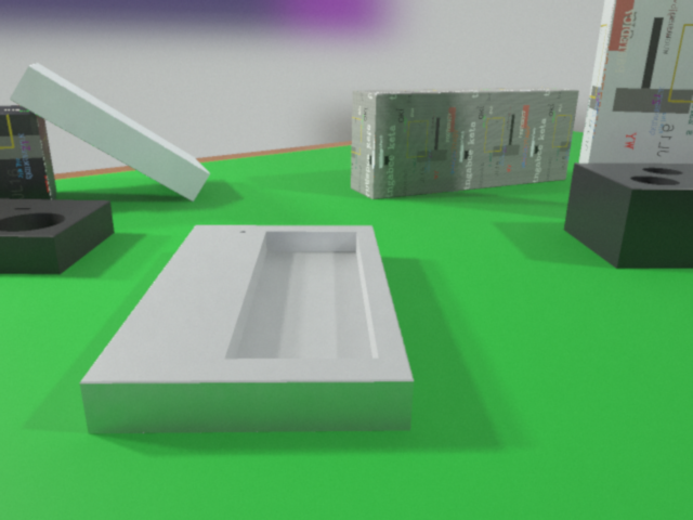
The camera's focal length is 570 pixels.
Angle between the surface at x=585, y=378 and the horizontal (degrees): 0
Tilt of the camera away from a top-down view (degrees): 70
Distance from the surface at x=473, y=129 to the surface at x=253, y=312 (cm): 32.1
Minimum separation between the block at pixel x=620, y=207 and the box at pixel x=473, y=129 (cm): 12.8
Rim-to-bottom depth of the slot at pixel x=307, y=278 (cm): 1.2
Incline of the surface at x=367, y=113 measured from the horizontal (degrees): 90
